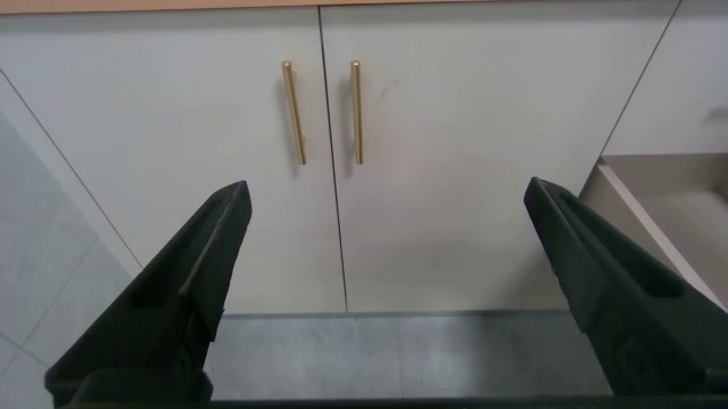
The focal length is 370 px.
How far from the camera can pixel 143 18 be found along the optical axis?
413mm

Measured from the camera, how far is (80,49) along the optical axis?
1.432 ft

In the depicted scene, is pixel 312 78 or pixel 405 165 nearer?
pixel 312 78

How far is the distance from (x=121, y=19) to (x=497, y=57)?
435 mm

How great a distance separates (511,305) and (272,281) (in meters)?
0.530

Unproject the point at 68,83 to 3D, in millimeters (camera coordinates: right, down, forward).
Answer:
(-364, -156, 464)

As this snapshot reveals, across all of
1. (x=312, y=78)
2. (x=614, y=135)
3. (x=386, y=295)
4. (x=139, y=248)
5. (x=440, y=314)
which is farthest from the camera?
(x=440, y=314)

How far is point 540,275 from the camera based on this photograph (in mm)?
765

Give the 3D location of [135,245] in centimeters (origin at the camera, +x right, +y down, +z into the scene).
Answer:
(-40.5, 6.8, 67.2)

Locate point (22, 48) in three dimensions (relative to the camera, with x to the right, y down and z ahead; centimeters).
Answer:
(-39.5, -18.7, 43.6)

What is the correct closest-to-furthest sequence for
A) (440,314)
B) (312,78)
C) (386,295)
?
(312,78)
(386,295)
(440,314)

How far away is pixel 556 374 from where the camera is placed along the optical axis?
0.834 m

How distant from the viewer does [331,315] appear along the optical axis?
3.099ft

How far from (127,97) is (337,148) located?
0.910 ft

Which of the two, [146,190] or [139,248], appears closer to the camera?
[146,190]

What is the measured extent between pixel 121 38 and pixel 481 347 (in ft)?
2.931

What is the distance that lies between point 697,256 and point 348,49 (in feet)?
2.322

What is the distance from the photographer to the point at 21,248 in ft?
1.697

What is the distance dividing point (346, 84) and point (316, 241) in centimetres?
30.4

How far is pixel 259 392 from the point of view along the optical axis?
32.41 inches

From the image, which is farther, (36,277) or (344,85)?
(36,277)

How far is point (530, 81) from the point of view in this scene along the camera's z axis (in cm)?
47.5

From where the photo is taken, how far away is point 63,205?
58.5 cm
